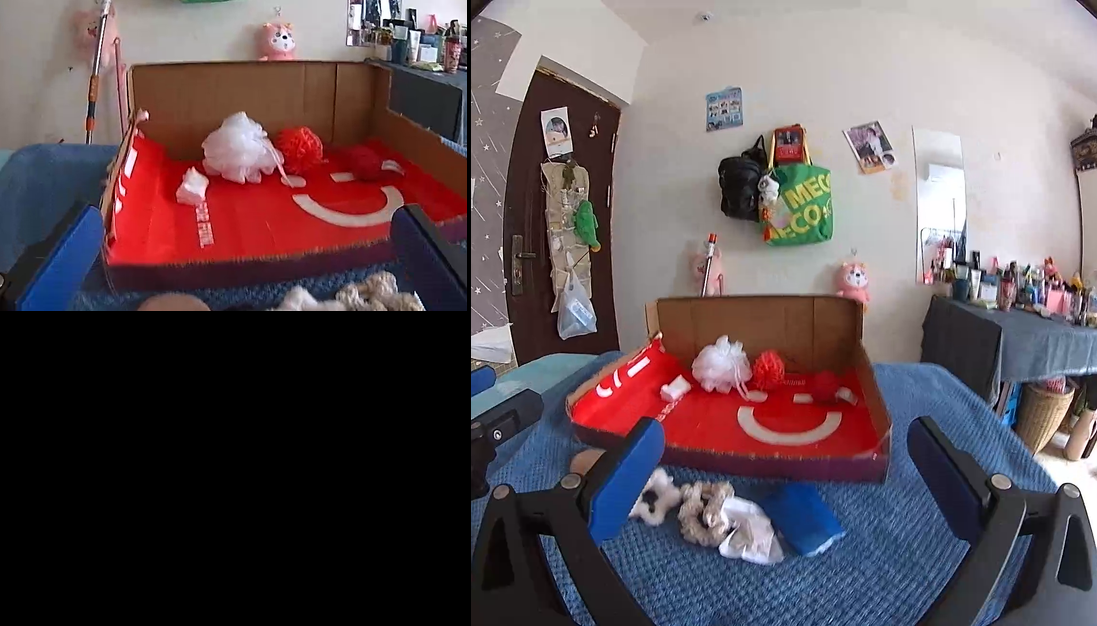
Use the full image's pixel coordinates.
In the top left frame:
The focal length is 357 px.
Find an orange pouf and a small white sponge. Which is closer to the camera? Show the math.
Orange pouf: at (301, 150), depth ≈ 43.7 cm
Small white sponge: at (193, 187), depth ≈ 38.3 cm
Compare the depths: 38.3 < 43.7
Closer: small white sponge
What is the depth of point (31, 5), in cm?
129.4
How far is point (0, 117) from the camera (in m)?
1.385
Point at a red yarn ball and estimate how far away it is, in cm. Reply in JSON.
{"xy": [365, 162], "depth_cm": 44.5}
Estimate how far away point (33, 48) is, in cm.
134.1
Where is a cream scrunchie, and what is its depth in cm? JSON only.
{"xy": [386, 308], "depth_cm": 20.7}
